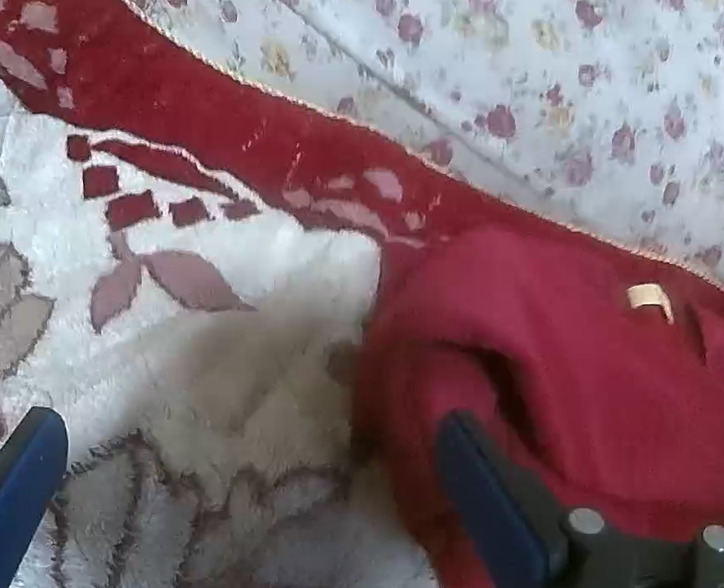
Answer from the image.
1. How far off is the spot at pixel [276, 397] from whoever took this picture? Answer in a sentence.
The camera sees the spot at pixel [276, 397] at a depth of 19.5 cm.
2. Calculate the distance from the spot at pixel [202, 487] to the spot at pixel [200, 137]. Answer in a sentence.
Measured point to point, the spot at pixel [202, 487] and the spot at pixel [200, 137] are 22.1 cm apart.
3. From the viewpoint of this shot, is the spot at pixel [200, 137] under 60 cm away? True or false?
true
